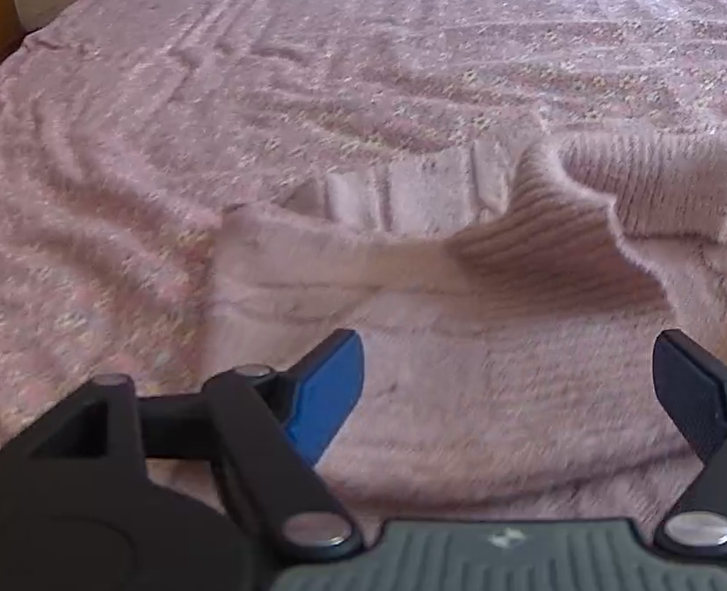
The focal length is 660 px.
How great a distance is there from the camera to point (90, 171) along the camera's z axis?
463 mm

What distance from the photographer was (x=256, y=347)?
0.872ft

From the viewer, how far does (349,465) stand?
216mm

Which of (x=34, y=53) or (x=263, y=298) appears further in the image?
(x=34, y=53)

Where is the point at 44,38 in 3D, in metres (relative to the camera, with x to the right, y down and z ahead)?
(-0.532, -0.373, 0.901)

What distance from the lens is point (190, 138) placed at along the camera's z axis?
1.571 ft

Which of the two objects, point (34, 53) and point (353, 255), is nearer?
point (353, 255)

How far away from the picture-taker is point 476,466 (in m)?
0.205

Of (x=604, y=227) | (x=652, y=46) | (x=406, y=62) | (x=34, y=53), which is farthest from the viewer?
(x=34, y=53)

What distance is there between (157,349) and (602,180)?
213 millimetres

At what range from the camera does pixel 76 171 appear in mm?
470

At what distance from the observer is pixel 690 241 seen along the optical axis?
24.2cm

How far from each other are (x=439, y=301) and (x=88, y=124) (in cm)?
43.5

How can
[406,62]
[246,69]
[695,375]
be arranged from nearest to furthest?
[695,375] → [406,62] → [246,69]

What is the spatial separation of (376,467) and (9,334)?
0.781 ft

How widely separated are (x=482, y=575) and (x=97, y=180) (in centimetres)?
44.6

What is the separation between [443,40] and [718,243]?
35.9 centimetres

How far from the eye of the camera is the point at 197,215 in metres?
0.378

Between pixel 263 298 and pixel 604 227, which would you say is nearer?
pixel 604 227

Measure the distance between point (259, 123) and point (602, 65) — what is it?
0.257 meters

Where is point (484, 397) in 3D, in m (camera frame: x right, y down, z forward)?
(0.040, 0.036, 0.221)

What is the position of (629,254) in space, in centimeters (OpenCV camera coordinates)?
(8.9, -1.3, 20.8)

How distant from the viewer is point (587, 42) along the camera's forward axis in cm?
46.9
